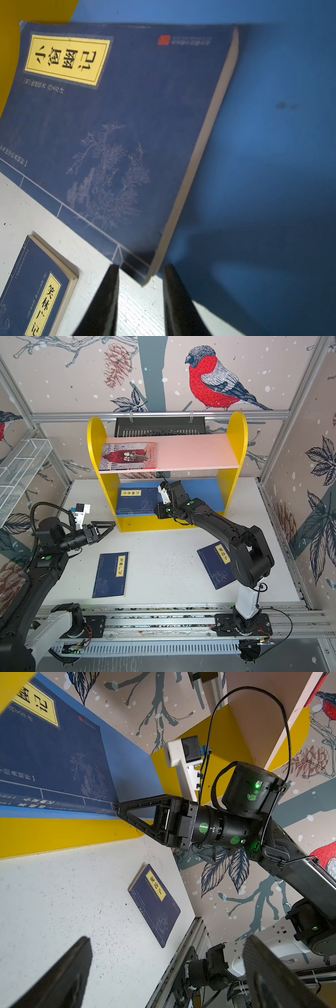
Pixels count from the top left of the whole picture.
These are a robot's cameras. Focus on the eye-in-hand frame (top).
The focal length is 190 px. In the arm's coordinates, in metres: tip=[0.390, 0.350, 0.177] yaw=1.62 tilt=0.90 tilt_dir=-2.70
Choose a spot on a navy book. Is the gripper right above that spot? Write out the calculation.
Navy book: at (106, 130)
Where the gripper would land: (138, 273)
Offset right in the image: about -0.018 m
Offset up in the image: about 0.075 m
Image right, in the arm's axes = (cos(yaw), sin(yaw)) = (cos(1.62), sin(1.62)) = (-0.049, 0.999)
Image up, in the arm's axes = (-sin(yaw), cos(yaw)) = (-0.999, -0.049)
Move = offset right * image right + offset up * image up = -0.018 * (-0.049, 0.999) + 0.075 * (-0.999, -0.049) = (-0.074, -0.022) m
Goal = tip + move = (0.390, 0.350) + (-0.074, -0.022) = (0.316, 0.328) m
Distance to move = sqrt((-0.074)^2 + (-0.022)^2) = 0.077 m
Lined up (within 0.02 m)? 0.077 >= 0.02, so no
